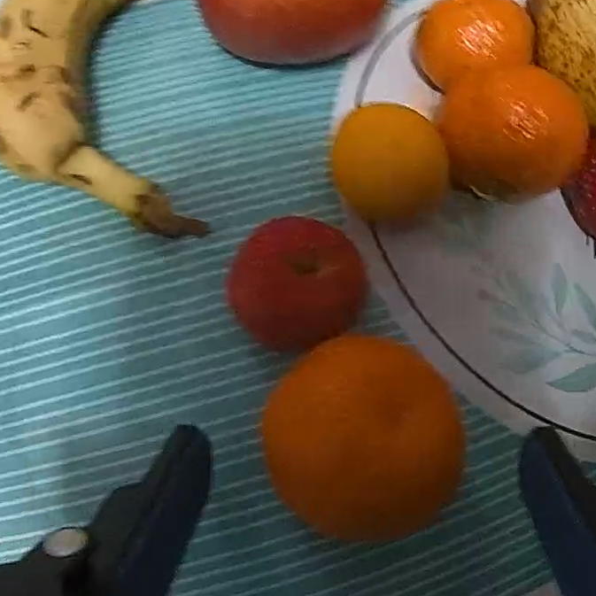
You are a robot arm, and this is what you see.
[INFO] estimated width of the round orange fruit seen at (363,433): 4.3 centimetres
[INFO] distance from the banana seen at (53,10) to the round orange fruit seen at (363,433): 15.5 centimetres
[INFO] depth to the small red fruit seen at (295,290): 12.0 centimetres
